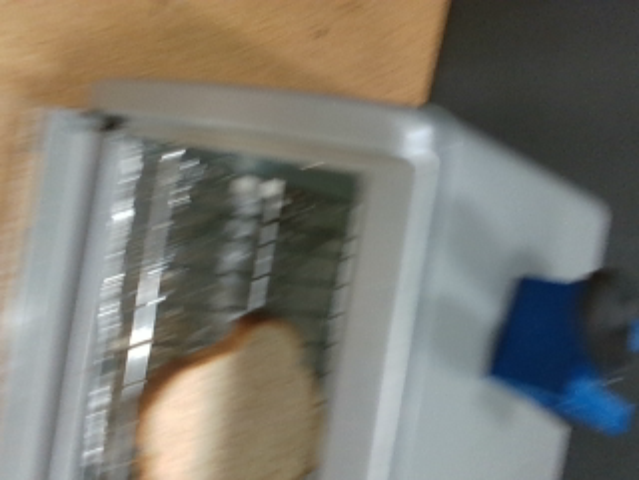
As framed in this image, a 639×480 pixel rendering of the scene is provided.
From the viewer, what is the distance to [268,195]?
383 mm

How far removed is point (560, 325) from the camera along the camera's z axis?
250 millimetres

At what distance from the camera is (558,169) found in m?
0.536

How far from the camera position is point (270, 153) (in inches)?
9.54

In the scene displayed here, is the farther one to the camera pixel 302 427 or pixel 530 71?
pixel 530 71

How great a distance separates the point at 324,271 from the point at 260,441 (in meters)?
0.143

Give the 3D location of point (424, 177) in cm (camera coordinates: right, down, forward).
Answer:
(3.4, -2.1, 21.5)

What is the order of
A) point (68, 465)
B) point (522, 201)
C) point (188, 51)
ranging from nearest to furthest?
1. point (522, 201)
2. point (68, 465)
3. point (188, 51)

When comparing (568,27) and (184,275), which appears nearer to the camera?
(184,275)

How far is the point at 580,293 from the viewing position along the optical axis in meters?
0.177

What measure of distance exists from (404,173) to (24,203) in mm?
186

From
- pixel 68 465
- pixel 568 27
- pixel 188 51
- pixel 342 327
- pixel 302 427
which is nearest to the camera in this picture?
pixel 342 327

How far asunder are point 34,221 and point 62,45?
4.77 inches

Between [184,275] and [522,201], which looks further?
[184,275]

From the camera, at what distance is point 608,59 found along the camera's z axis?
0.520 m

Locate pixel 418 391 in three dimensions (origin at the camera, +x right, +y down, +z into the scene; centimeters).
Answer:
(3.3, 5.6, 22.5)

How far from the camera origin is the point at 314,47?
0.501m

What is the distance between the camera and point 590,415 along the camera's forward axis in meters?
0.242

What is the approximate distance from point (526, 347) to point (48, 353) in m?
0.224

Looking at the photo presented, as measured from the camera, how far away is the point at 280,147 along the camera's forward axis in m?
0.238

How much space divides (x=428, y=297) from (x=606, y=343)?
0.199 feet

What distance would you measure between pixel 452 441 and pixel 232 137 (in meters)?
0.152

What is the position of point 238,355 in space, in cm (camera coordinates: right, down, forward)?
(-4.3, 5.6, 29.2)
